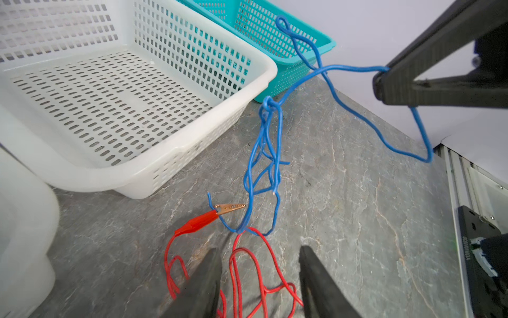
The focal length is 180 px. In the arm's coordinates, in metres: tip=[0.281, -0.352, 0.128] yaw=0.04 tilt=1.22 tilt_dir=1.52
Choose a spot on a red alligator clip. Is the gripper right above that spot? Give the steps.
Red alligator clip: pixel (212, 217)
Spot straight below the gripper: (228, 292)
Error right in the image: about -0.026 m
Error up in the image: about 0.061 m
Image right, in the arm's axes = (cos(yaw), sin(yaw)) = (cos(0.04), sin(0.04)) = (0.999, 0.040)
Image up, in the arm's axes = (-sin(yaw), cos(yaw)) = (-0.040, 0.999)
Move = error right * image right + error up * image up = -0.026 * (0.999, 0.040) + 0.061 * (-0.040, 0.999) = (-0.028, 0.060) m
Target = tip + move = (0.281, -0.352) + (-0.028, 0.060) = (0.253, -0.292) m
Length of the move = sqrt((-0.028)^2 + 0.060^2) = 0.066 m
Lined up (within 0.02 m)? 0.066 >= 0.02, so no
